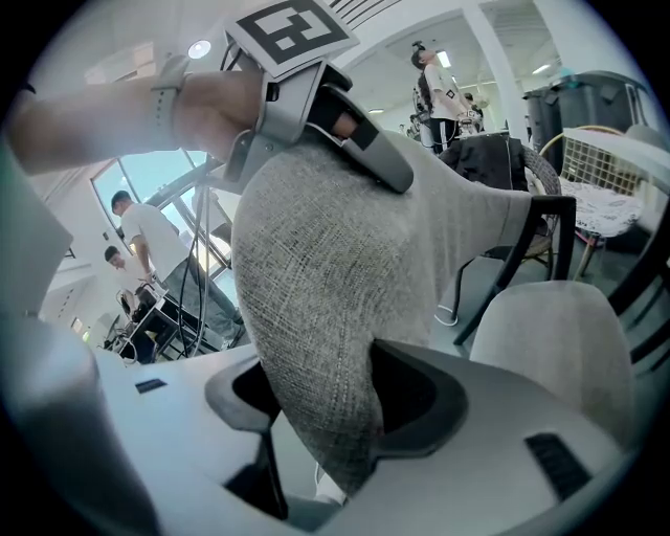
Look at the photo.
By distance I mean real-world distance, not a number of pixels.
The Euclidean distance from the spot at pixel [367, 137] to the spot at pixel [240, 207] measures 10.5 cm.
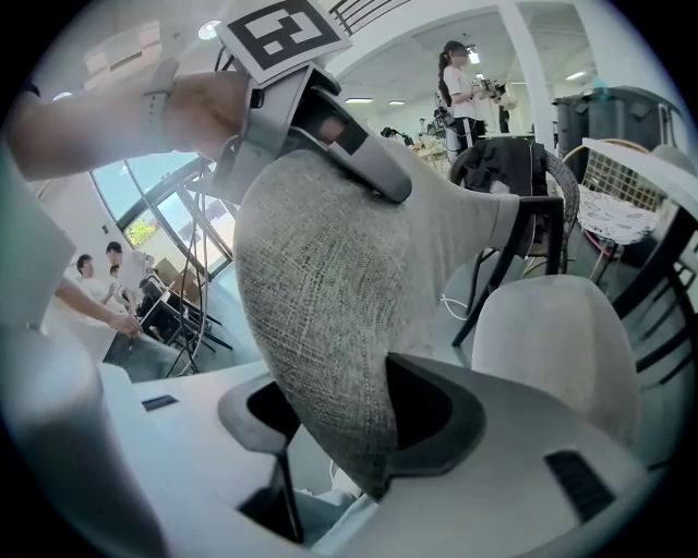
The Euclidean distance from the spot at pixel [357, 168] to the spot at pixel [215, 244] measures 482.2 cm.
